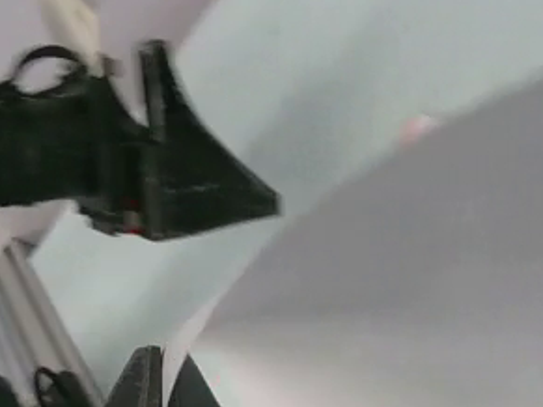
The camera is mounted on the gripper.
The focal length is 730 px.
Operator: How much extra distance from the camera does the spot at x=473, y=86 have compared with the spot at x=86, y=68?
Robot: approximately 105 mm
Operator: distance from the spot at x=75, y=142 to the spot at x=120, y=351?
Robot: approximately 256 mm
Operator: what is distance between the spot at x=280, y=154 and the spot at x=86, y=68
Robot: approximately 211 mm
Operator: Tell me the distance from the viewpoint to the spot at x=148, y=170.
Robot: approximately 379 mm
